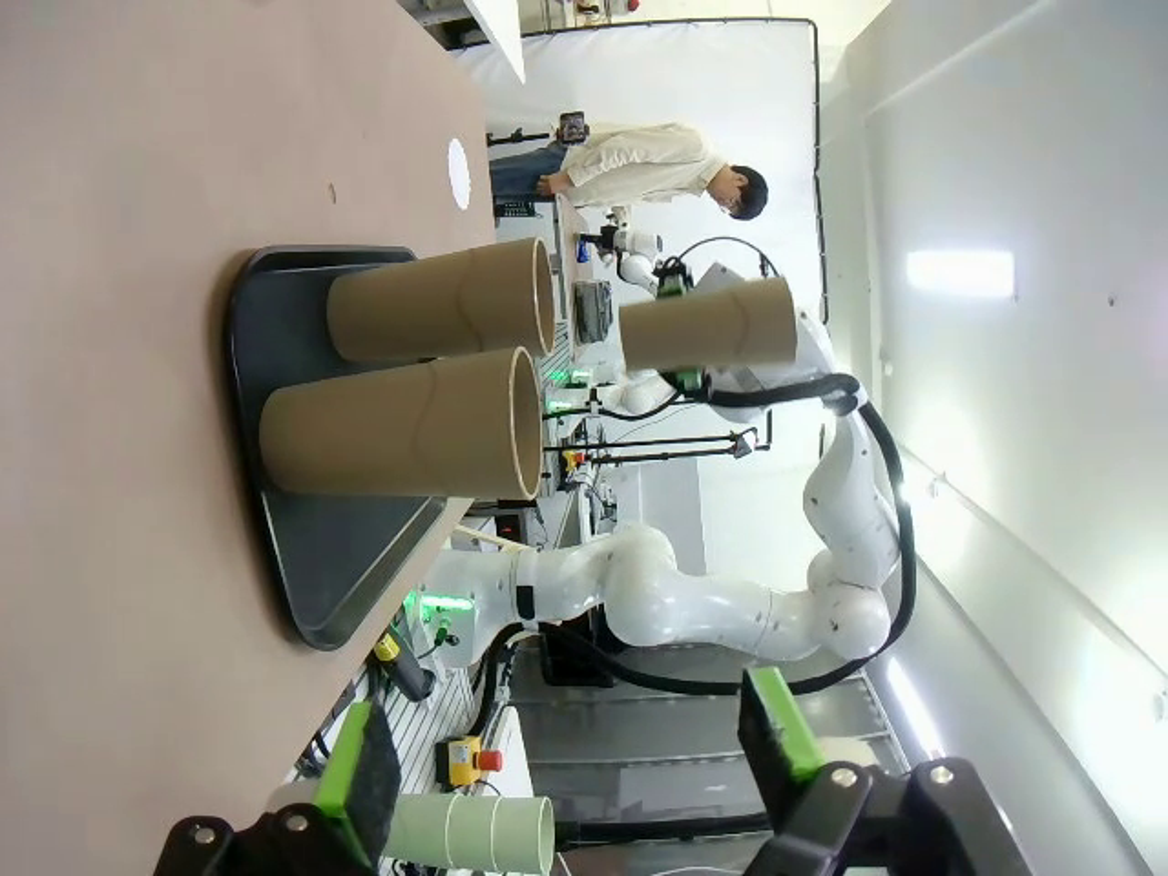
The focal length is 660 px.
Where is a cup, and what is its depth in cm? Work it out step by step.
Pixel: (444, 427)
Opposite edges: (400, 367), (400, 495)
Size in pixels = 495 - 367 = 128 px
Physical size ≈ 7.1 cm
Distance from the camera = focal length × physical size / size in pixels = 660 × 7.1 / 128 = 36.6 cm
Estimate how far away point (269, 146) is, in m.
0.365
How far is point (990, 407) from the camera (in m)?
2.561
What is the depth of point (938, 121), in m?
2.759
